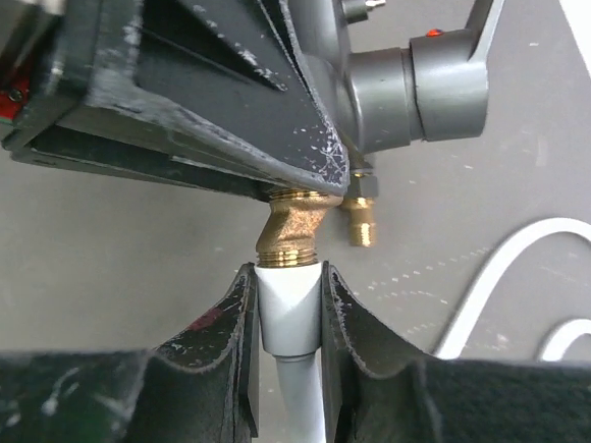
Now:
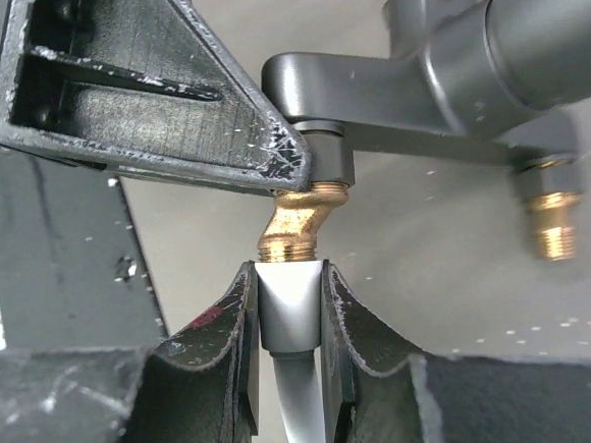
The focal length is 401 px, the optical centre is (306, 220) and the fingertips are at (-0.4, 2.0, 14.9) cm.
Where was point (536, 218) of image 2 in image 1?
[353, 215]
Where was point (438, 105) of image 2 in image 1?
[359, 125]
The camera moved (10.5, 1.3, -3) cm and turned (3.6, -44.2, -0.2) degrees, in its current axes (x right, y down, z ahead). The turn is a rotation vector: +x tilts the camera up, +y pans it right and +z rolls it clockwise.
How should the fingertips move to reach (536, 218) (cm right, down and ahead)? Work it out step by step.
Match in image 1: (353, 215)
Lens distortion: small
Corrected for the turn = (353, 215) rotated by (-3.6, 44.2, 0.2) degrees = (800, 247)
Parallax in x = 800 − 536 = 264 px
Pixels from centre = 800 − 306 = 494 px
Depth = (focal length × move right − pixels from centre × move ahead) ÷ parallax = (401 × 10.5 − 494 × (-3)) ÷ 264 = (4210.5 − (-1482)) ÷ 264 = 5692.5 ÷ 264 = 21.6 cm
Right of the camera = (x − centre x) × depth ÷ focal length = (536 − 306) × 21.6 ÷ 401 = 12.4 cm
Down from the camera = (y − centre y) × depth ÷ focal length = (218 − 220) × 21.6 ÷ 401 = -0.1 cm
Offset = (right, down, depth) − fingertips = (12.4, -0.1, 21.6) − (-0.4, 2.0, 14.9) = (12.8, -2.1, 6.7) cm
Between the fingers? no
